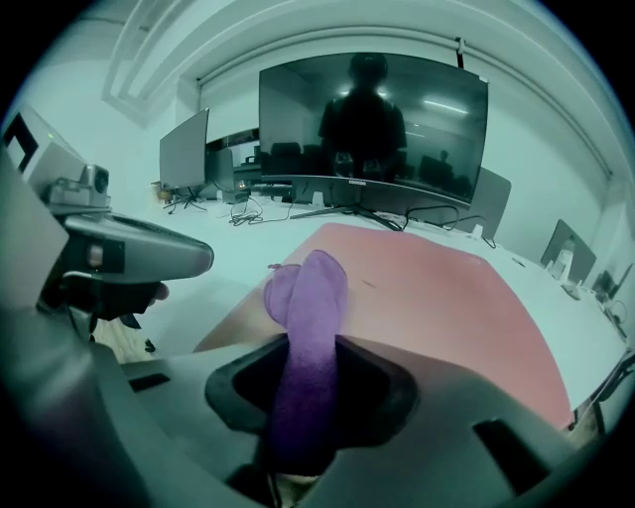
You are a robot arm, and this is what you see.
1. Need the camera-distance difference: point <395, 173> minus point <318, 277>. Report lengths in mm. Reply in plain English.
The camera's distance to point <395, 173> is greater than its distance to point <318, 277> by 193 millimeters.
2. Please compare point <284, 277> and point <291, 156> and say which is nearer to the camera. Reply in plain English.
Looking at point <284, 277> and point <291, 156>, what sits nearer the lens is point <284, 277>.
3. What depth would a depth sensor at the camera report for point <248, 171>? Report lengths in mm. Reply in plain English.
The range from the camera to point <248, 171> is 924 millimeters.
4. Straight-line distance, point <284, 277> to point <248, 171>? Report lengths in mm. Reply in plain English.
A string stretched from point <284, 277> to point <248, 171> would measure 1125 millimeters.
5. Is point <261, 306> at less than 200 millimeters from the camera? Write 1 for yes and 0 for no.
1
